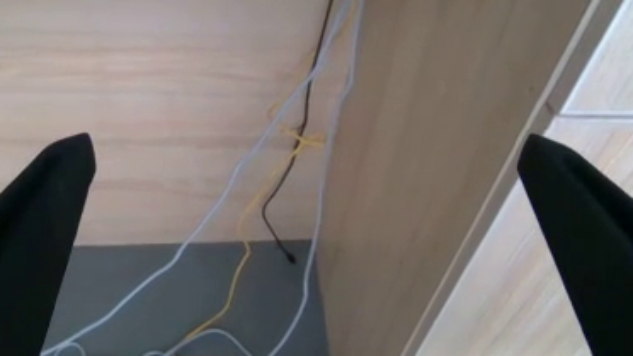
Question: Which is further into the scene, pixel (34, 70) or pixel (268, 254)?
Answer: pixel (268, 254)

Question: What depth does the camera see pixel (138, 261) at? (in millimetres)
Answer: 1179 mm

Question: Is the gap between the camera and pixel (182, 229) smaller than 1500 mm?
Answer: yes

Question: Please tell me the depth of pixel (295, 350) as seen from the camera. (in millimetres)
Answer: 1108 mm

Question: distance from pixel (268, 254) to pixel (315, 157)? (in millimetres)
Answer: 272 mm

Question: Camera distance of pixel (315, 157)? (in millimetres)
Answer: 1073 mm

